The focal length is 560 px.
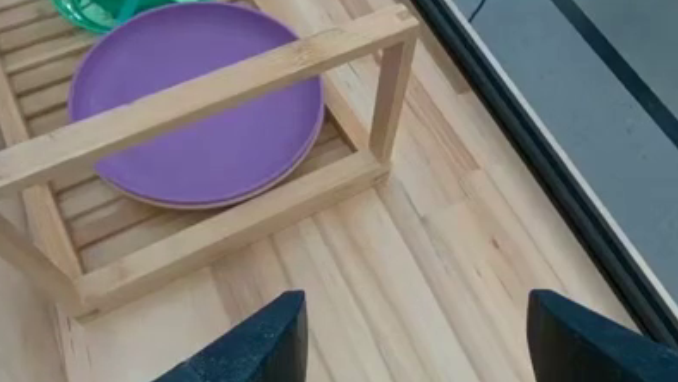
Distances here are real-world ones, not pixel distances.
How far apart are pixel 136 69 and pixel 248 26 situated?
0.332ft

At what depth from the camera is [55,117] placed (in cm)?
48.0

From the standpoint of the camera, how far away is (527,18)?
1889 mm

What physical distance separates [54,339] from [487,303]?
31.0 centimetres

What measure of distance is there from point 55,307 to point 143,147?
0.134 m

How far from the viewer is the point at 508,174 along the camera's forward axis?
478mm

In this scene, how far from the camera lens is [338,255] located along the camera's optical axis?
43.1cm

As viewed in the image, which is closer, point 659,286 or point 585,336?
point 585,336

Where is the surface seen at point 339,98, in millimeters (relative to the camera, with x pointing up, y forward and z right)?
(80, 494, 1)

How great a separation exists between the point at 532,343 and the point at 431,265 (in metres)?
0.332

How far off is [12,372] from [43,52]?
0.283 meters

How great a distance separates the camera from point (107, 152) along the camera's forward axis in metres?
0.276

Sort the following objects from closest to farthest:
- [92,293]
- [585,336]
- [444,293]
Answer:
[585,336] → [92,293] → [444,293]

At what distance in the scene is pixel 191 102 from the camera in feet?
0.950

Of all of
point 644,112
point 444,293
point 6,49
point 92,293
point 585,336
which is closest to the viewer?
point 585,336

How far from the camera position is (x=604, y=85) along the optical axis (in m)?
1.744

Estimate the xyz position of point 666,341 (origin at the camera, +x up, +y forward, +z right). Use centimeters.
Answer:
(-11.2, 39.6, 24.4)

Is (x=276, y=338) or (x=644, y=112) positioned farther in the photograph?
(x=644, y=112)

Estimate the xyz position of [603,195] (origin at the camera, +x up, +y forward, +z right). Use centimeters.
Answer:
(-1.2, 152.3, 73.8)

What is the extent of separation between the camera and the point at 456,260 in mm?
434

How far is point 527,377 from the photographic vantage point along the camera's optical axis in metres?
0.389

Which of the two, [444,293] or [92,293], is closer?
[92,293]

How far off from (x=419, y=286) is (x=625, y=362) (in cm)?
35.4
